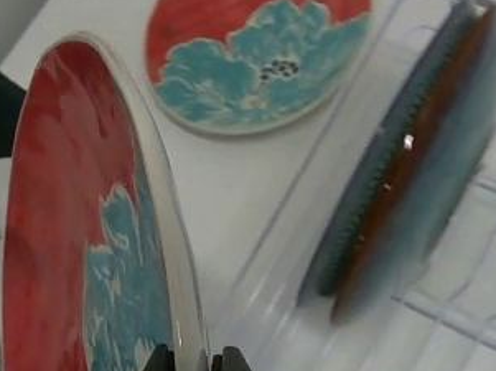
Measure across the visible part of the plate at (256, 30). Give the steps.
Physical span ~ 20.7 cm
Edge pixels: (147, 30), (366, 30)
Span in the image = 366 - 147 = 219 px
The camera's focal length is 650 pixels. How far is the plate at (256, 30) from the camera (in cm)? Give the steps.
Depth = focal length * physical span / span in the image = 650 * 20.7 / 219 = 61.4 cm
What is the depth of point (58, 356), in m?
0.248
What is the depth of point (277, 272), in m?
0.537
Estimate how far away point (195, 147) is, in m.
0.598
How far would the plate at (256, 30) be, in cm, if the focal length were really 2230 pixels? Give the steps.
Depth = focal length * physical span / span in the image = 2230 * 20.7 / 219 = 210.8 cm
